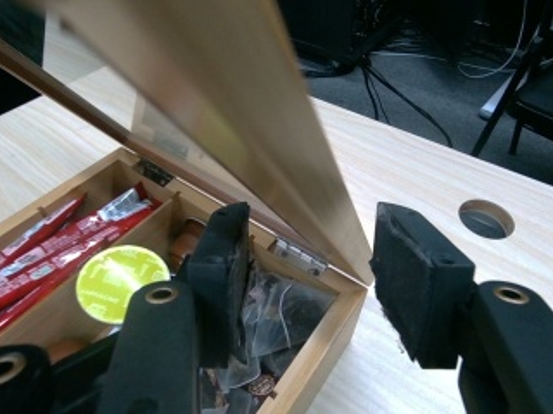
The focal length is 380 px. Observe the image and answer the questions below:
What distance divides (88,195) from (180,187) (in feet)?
0.243

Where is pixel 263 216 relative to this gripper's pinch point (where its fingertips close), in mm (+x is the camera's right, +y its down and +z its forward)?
(-18, 0, 137)

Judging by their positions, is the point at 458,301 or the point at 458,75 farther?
the point at 458,75

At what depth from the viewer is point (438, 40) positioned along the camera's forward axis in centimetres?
169.0

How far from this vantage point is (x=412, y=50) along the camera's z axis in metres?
1.877

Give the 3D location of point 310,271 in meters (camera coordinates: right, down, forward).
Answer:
(0.021, 0.040, 0.230)

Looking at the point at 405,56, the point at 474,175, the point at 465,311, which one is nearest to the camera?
the point at 465,311

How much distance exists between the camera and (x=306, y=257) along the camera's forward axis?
237 mm

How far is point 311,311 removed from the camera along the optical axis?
0.221m

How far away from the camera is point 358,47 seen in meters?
1.717

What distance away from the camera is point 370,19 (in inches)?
69.17

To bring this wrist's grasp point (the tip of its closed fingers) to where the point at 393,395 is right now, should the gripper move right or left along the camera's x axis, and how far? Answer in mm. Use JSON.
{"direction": "right", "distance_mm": 69}

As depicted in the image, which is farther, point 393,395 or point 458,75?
point 458,75

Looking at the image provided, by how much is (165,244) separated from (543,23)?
1.037 m

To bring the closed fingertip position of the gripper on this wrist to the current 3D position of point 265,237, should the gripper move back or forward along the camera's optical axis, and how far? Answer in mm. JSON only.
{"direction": "forward", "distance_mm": 135}

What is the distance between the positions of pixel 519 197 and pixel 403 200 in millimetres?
117

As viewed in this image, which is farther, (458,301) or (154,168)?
(154,168)

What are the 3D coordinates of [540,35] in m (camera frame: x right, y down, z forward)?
(0.621, -0.406, 0.873)

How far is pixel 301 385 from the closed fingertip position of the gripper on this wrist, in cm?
11.0

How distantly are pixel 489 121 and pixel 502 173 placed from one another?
71.1 cm

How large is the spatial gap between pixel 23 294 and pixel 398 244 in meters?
0.227

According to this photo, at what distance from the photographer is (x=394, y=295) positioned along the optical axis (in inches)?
3.26

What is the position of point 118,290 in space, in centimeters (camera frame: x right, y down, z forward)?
(-9.4, 5.0, 22.3)

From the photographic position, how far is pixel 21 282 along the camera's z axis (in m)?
0.222

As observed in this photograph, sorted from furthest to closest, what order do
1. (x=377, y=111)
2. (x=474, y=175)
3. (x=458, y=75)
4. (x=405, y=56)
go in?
1. (x=405, y=56)
2. (x=458, y=75)
3. (x=377, y=111)
4. (x=474, y=175)

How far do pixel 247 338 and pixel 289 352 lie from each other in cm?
2.6

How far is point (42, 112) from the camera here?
476mm
